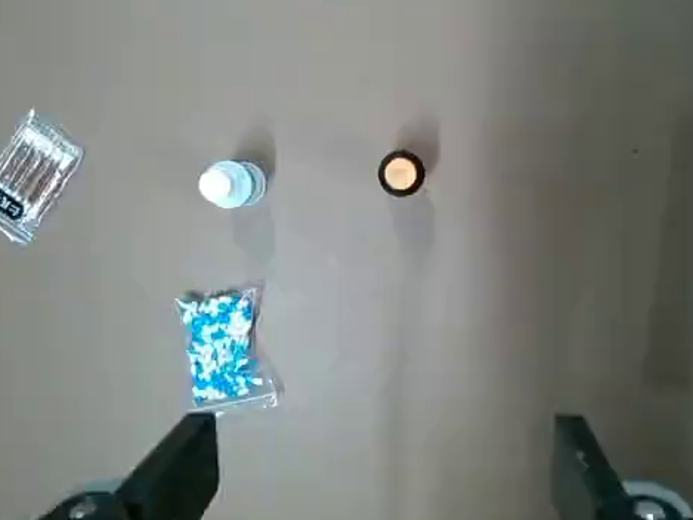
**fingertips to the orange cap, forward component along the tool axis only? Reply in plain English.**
It's 379 mm.

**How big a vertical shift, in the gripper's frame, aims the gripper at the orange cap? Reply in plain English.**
Target offset 64 mm up.

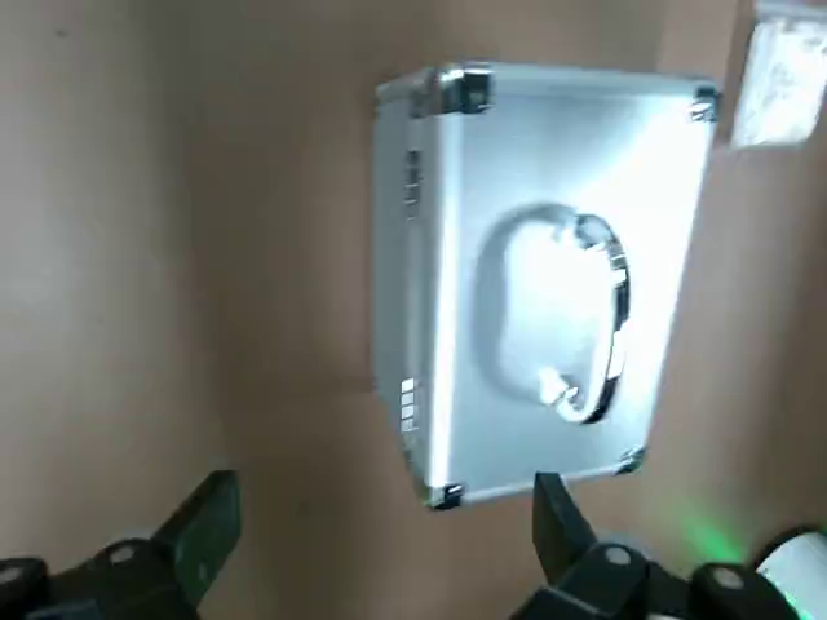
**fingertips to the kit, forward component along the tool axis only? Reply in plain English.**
It's 118 mm.

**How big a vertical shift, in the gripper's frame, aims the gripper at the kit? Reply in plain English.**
Target offset 60 mm up.

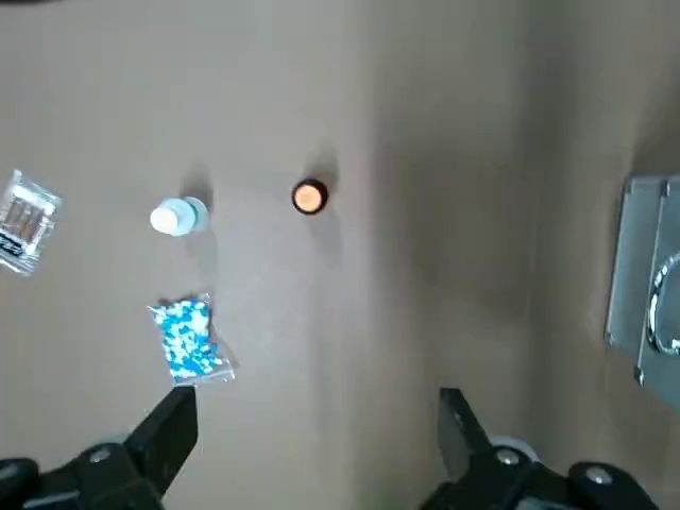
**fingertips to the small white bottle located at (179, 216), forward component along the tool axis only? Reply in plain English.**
It's 342 mm.

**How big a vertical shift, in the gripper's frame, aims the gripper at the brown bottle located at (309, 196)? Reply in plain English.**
Target offset 84 mm up.

